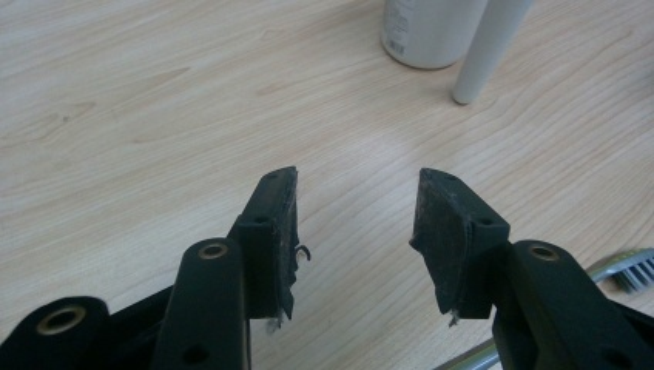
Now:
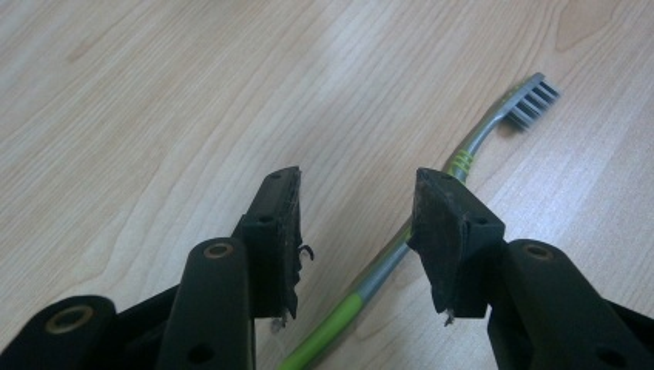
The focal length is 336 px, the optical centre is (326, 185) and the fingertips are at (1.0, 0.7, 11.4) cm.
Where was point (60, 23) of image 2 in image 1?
[261, 66]
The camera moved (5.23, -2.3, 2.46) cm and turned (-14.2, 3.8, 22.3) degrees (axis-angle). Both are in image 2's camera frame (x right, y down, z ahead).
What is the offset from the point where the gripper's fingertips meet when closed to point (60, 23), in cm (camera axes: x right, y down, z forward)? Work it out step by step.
Match in image 1: (261, 66)
Lens distortion: small
Corrected for the turn = (261, 66) rotated by (14.2, -3.8, -22.3) degrees = (165, 5)
Shift in x = 165 - 60 = 105 px
Pixels from centre = 165 - 326 = -161 px
Depth = (focal length * move right - pixels from centre * move ahead) / shift = (336 * 5.23 - (-161) * 2.46) / 105 = (1757.28 - (-396.06)) / 105 = 2153.34 / 105 = 20.5 cm
Right of the camera ~ -16.4 cm
Down from the camera ~ -10.0 cm
Offset = (right, down, depth) - fingertips = (-16.4, -10.0, 20.5) - (1.0, 0.7, 11.4) = (-17.4, -10.7, 9.1) cm
Between the fingers? no
